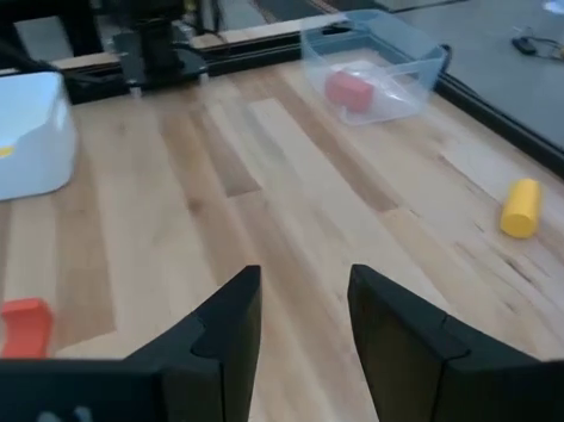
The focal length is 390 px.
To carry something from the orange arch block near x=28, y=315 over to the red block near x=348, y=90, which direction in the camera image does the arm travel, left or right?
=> Right.
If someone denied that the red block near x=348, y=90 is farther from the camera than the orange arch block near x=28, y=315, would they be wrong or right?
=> Wrong.
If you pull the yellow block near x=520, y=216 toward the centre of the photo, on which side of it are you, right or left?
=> Left.
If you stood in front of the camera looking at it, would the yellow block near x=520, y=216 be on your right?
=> No.
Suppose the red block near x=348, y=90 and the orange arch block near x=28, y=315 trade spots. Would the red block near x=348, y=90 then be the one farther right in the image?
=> No.
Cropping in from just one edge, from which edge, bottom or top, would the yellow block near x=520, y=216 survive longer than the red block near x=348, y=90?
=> Top.
